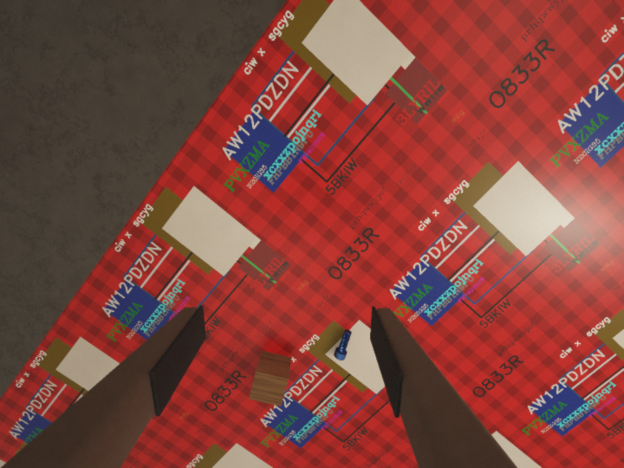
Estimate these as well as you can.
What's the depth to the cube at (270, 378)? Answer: 214 mm
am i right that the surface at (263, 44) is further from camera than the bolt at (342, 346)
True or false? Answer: False
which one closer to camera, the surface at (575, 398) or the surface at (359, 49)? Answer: The surface at (359, 49)
